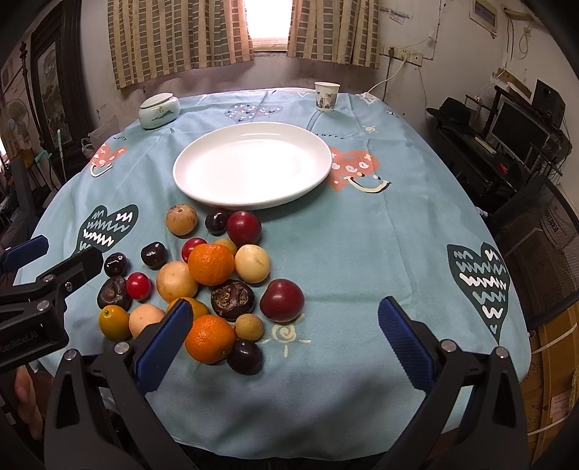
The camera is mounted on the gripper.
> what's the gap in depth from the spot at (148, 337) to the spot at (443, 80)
Around 0.786 m deeper.
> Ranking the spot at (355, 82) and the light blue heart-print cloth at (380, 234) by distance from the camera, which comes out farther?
the spot at (355, 82)
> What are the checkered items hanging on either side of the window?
They are curtains.
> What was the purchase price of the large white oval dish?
The price of the dish cannot be determined from the photo.
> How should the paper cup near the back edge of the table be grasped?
Gently by its sides, keeping it upright.
